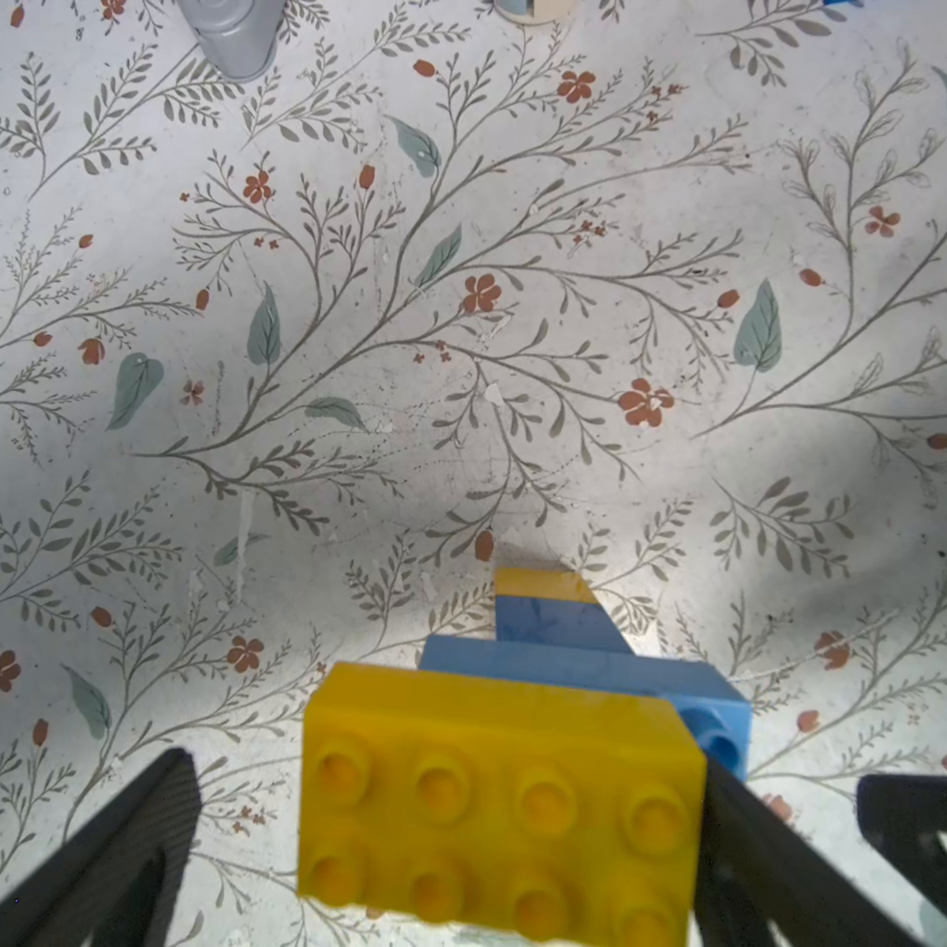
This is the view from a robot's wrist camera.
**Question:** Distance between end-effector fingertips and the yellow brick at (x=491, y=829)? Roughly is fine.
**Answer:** About 2 cm straight-line.

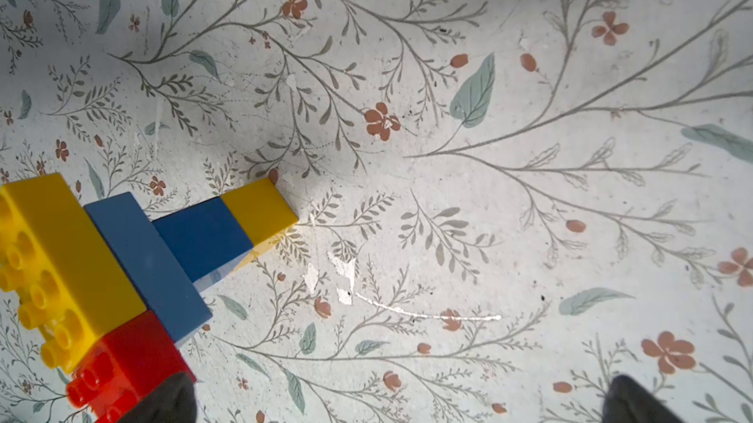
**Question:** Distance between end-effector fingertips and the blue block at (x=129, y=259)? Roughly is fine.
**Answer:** About 13 cm straight-line.

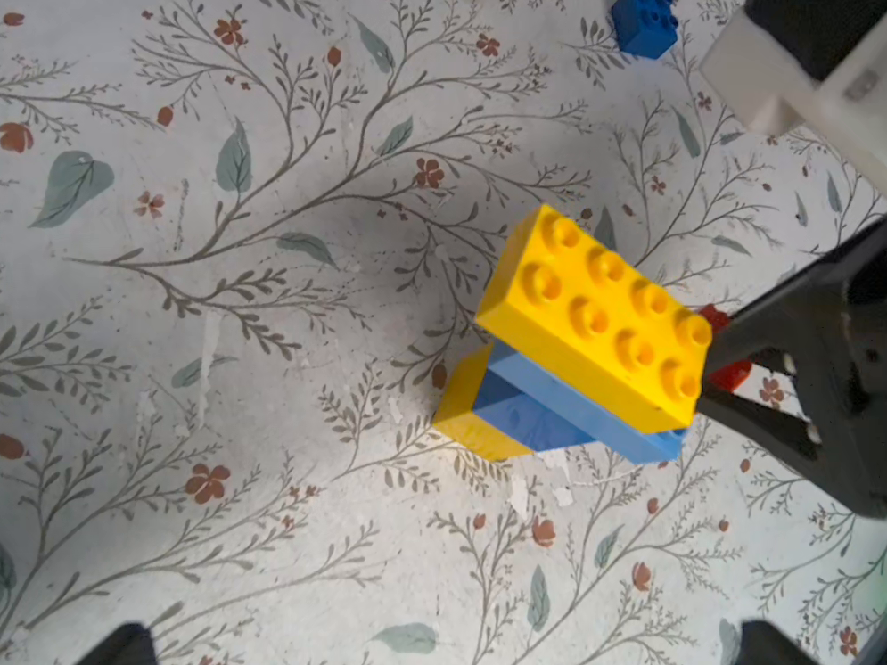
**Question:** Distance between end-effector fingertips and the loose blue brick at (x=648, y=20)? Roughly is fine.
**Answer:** About 37 cm straight-line.

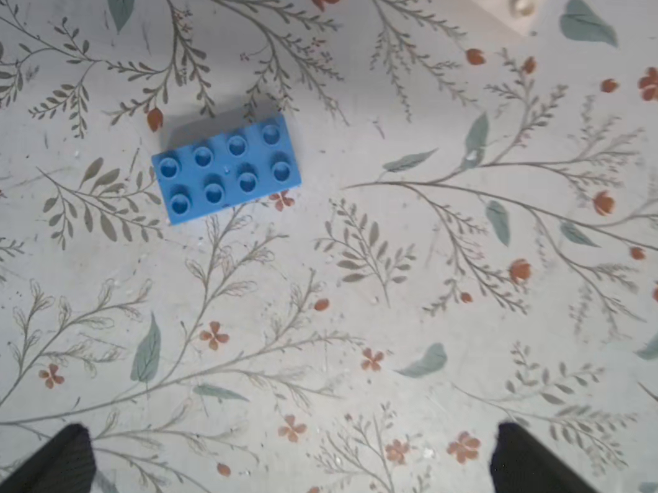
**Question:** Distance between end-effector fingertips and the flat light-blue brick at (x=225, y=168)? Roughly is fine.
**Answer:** About 12 cm straight-line.

